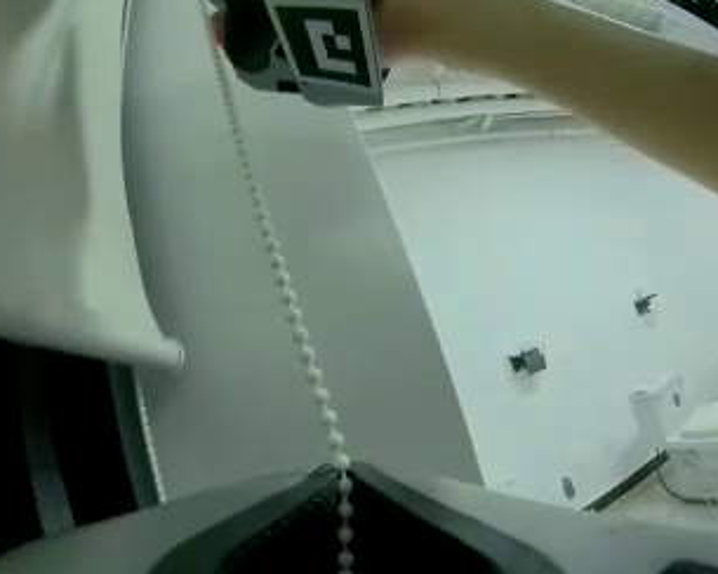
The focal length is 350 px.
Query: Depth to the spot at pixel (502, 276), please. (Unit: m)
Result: From the lens, the spot at pixel (502, 276) is about 2.100 m away.
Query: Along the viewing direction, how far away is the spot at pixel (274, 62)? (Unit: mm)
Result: The spot at pixel (274, 62) lies at roughly 205 mm from the camera.
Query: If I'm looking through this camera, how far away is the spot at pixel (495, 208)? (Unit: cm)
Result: The spot at pixel (495, 208) sits 221.8 cm from the camera.
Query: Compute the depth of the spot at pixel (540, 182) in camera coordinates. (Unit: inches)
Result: Looking through the camera, the spot at pixel (540, 182) is about 91.2 in away.
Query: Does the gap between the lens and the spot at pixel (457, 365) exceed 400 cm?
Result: no
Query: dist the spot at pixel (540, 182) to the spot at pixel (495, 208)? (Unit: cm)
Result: The distance from the spot at pixel (540, 182) to the spot at pixel (495, 208) is 46.0 cm.
